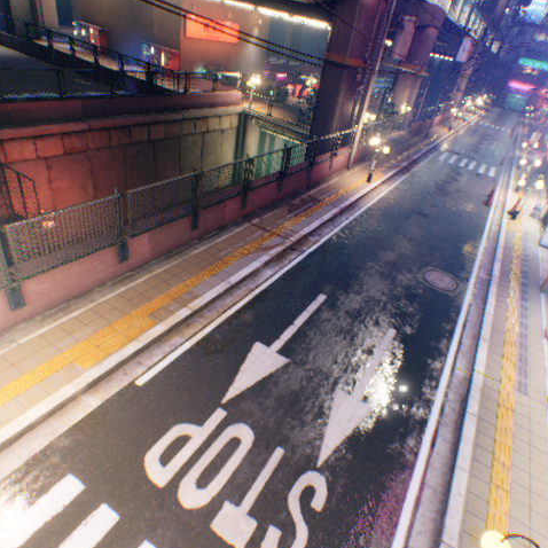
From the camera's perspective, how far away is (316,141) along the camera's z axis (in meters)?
14.8

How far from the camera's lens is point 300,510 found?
5777mm

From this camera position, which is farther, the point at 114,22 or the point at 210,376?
the point at 114,22

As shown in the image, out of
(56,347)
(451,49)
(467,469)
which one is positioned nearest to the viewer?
(467,469)

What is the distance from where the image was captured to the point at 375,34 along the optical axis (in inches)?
745

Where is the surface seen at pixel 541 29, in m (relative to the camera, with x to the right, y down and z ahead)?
(53.32, -48.79, 66.51)

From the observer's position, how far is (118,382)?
286 inches

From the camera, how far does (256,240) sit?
11878 millimetres

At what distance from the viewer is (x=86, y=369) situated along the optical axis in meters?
7.16

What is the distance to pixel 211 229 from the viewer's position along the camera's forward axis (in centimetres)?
1172

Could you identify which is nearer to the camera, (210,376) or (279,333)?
(210,376)

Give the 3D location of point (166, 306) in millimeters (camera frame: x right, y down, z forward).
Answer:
(-2432, 742, 8811)

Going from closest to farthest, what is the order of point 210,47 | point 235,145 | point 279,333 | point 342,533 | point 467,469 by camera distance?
point 342,533
point 467,469
point 279,333
point 235,145
point 210,47

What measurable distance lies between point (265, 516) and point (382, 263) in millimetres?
8684

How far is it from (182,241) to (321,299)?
4302 millimetres

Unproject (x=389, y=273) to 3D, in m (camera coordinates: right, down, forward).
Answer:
(3.85, -0.03, 11.84)

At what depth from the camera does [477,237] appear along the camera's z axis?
50.5 feet

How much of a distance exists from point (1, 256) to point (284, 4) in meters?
19.8

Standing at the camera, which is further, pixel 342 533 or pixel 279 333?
pixel 279 333

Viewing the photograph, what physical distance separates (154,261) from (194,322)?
235 centimetres

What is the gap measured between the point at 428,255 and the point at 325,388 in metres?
7.98

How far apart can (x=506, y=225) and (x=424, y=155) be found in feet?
38.6

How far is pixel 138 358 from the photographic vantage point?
775 centimetres
